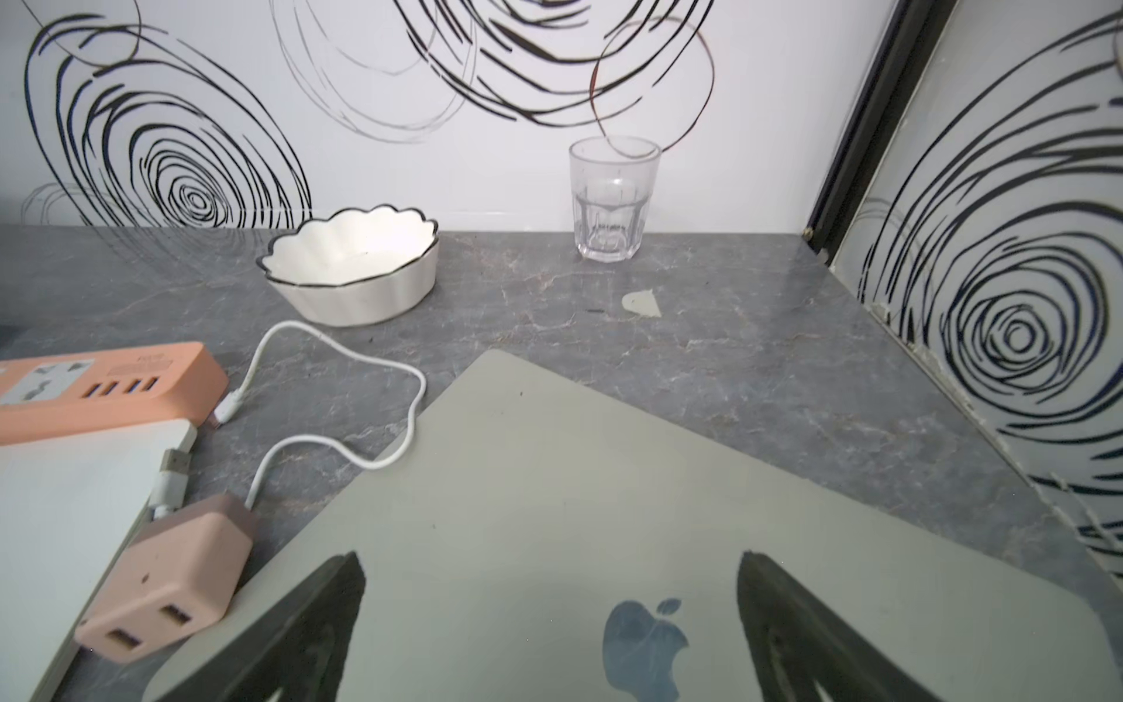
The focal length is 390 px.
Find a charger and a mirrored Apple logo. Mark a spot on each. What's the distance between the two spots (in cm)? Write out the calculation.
Charger: pixel (165, 593), depth ≈ 14.7 cm
Mirrored Apple logo: pixel (645, 642), depth ≈ 14.9 cm
Offset across the image ≈ 18.1 cm
Depth offset = 14.9 - 14.7 = 0.2 cm
Straight-line distance = √(offset across the image² + depth offset²) = √(18.1² + 0.2²) = 18.1 cm
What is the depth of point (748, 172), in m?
0.439
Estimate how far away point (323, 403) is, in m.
0.259
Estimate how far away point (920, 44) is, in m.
0.337
